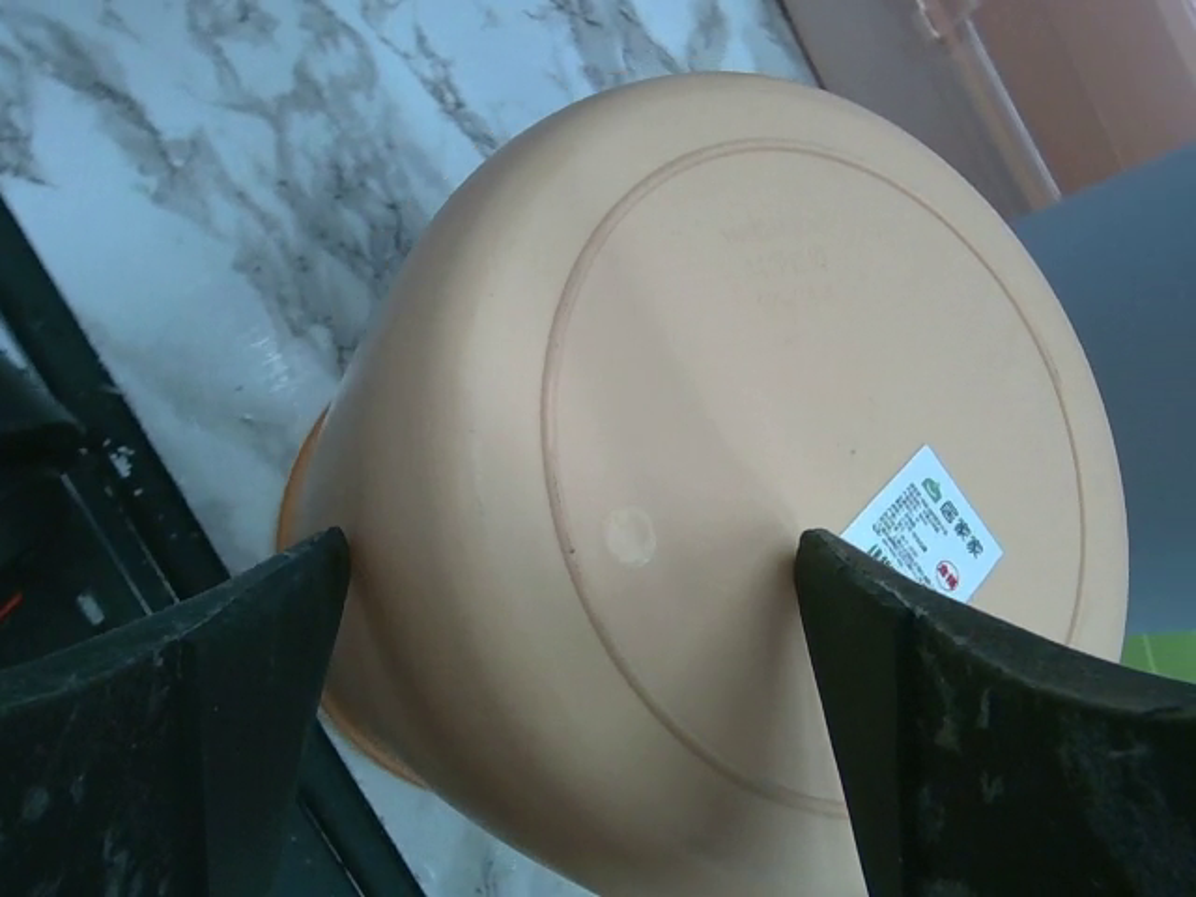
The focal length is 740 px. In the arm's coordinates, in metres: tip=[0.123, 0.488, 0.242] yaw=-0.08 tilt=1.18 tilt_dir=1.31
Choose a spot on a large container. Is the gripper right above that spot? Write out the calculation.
Large container: pixel (686, 322)
Spot straight below the gripper: (575, 549)
Offset right in the picture ≈ 0.018 m
Offset up in the picture ≈ 0.046 m
Picture right, in the arm's axes = (cos(yaw), sin(yaw)) = (cos(-0.08), sin(-0.08)) = (0.997, -0.080)
Picture up, in the arm's axes = (-sin(yaw), cos(yaw)) = (0.080, 0.997)
Move = offset right · picture right + offset up · picture up = 0.018 · (0.997, -0.080) + 0.046 · (0.080, 0.997) = (0.022, 0.044) m
Target = tip + move = (0.123, 0.488) + (0.022, 0.044) = (0.145, 0.532) m
Distance to move = √(0.022² + 0.044²) = 0.049 m
Lined up (within 0.02 m)? 0.049 ≥ 0.02, so no
